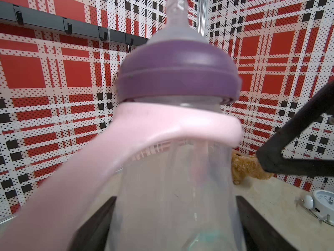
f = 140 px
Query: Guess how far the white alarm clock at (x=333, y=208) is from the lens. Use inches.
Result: About 13.7 inches from the camera.
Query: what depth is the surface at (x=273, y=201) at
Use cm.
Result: The surface at (x=273, y=201) sits about 42.8 centimeters away.
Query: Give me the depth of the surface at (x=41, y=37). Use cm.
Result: I'd say 36.6 centimeters.
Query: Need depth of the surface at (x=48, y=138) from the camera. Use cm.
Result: That's 44.0 centimeters.
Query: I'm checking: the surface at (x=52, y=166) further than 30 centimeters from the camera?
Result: Yes
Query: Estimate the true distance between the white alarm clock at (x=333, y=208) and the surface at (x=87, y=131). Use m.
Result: Estimated: 0.759 meters.
